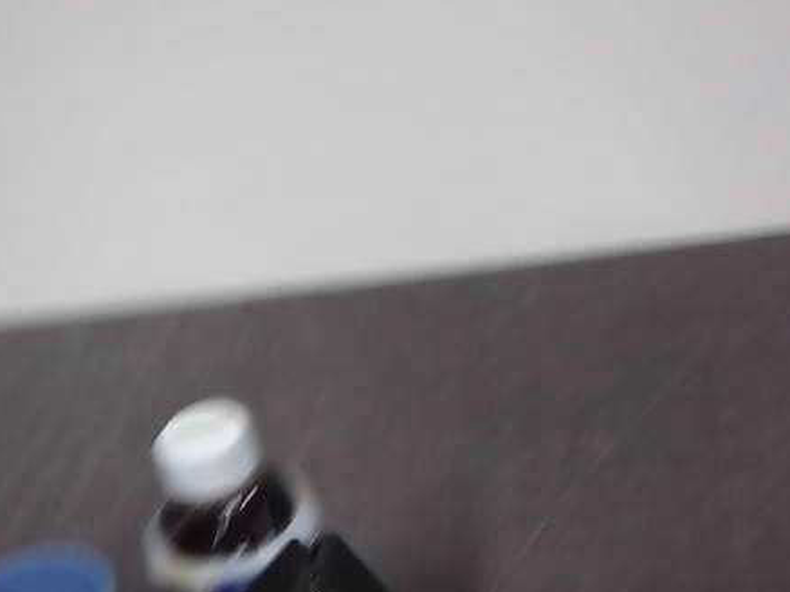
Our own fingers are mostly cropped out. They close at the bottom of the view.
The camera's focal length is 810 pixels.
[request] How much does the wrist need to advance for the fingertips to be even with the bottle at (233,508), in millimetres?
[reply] 127mm.
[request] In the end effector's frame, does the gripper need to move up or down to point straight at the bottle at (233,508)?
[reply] Down.
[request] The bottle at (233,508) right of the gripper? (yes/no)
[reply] No.
